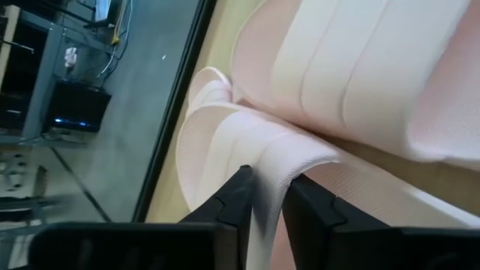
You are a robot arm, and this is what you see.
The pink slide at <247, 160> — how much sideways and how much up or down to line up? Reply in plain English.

Roughly 0.7 cm left and 0.5 cm up.

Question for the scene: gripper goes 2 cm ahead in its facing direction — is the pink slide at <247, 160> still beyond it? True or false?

false

